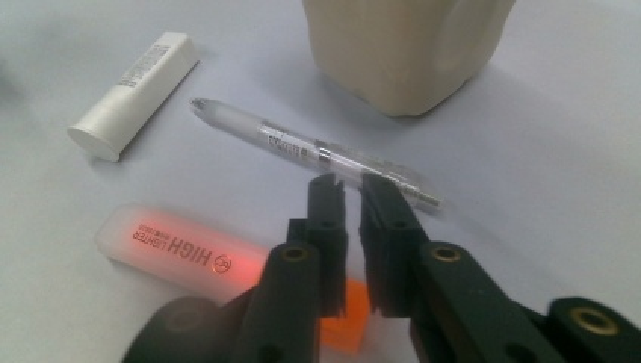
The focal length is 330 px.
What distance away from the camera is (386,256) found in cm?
7.4

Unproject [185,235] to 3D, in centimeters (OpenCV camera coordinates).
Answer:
(-5.5, 2.2, 13.4)

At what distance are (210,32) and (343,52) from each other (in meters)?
0.13

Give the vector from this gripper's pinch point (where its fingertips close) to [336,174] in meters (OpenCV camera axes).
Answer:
(-0.001, -0.009, 0.044)

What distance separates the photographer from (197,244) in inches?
5.18

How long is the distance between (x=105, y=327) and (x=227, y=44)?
181mm

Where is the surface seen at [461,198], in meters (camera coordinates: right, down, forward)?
(0.062, 0.008, 0.144)

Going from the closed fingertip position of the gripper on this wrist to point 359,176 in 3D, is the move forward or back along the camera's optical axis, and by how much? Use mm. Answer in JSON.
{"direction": "forward", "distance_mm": 38}

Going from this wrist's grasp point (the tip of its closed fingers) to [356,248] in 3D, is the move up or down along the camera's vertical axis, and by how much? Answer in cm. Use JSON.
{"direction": "down", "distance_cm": 2.1}

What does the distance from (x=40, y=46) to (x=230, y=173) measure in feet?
0.71

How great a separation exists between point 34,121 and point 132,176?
9.5 cm

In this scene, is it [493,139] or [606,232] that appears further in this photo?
[493,139]

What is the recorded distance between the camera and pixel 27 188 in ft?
0.58

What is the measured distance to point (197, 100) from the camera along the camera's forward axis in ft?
0.62

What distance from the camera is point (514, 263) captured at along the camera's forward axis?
127 mm

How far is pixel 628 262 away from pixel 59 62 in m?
0.35

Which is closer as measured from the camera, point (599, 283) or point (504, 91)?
point (599, 283)

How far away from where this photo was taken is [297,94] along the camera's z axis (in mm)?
191

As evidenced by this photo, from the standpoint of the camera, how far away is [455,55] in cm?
14.0

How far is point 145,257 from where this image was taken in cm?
13.1

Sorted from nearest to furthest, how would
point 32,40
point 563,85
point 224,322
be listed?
point 224,322 → point 563,85 → point 32,40

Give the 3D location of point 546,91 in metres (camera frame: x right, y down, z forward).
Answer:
(0.119, -0.047, 0.171)

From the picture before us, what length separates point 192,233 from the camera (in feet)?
0.44

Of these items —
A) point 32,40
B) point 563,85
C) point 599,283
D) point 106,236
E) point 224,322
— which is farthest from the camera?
point 32,40

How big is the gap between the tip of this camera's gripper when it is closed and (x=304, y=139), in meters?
0.06

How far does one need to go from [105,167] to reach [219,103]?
0.07 metres

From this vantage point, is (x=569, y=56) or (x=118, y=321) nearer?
(x=118, y=321)
